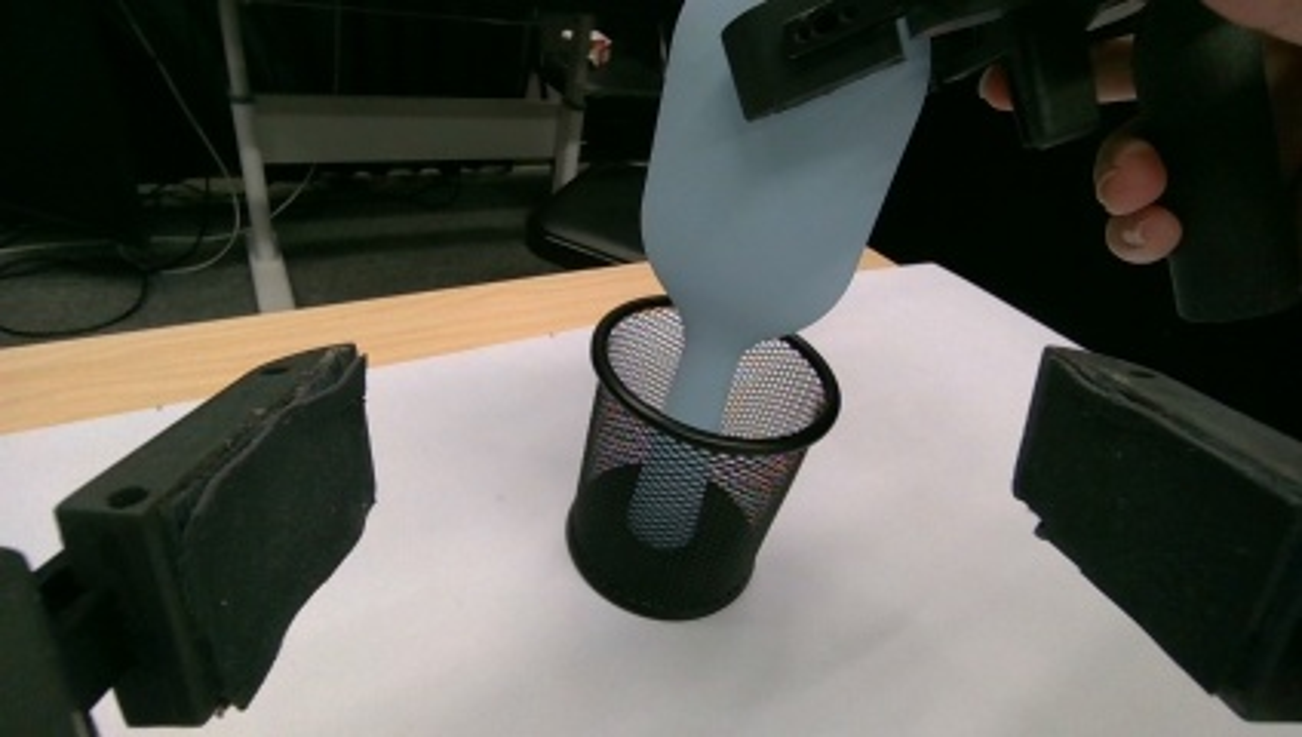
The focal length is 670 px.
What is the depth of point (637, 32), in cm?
205.1
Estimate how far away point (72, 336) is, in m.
1.257
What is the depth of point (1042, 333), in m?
0.539
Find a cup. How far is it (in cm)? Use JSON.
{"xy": [698, 462], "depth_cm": 21.1}
